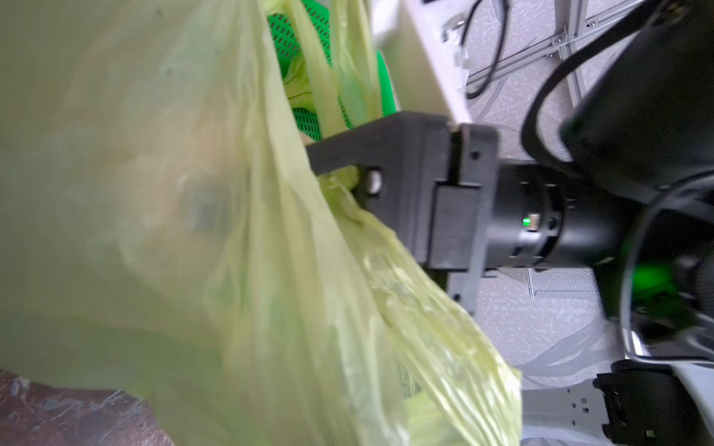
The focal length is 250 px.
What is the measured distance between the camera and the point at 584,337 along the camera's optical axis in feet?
2.118

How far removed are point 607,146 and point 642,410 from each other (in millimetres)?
334

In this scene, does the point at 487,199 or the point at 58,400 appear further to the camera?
the point at 58,400

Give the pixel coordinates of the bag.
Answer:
(193, 231)

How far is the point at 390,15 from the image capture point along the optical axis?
0.326 ft

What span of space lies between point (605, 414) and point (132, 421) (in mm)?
467

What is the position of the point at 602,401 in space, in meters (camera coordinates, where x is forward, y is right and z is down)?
(0.292, 0.289, 0.198)

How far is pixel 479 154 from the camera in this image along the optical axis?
8.1 cm

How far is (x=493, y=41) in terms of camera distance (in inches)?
26.57

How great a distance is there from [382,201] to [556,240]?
8.8 cm

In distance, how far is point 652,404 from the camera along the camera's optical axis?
255 millimetres

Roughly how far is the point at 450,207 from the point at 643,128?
2.88 inches

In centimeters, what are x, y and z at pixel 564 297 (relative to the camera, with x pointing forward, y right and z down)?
(65.9, 55.1, 18.8)

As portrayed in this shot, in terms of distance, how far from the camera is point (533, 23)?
63.4cm

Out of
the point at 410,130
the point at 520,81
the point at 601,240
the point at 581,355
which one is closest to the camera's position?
the point at 410,130

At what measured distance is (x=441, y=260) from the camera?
0.284 ft

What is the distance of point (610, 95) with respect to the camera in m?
0.094

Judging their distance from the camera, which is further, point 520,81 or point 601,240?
point 520,81
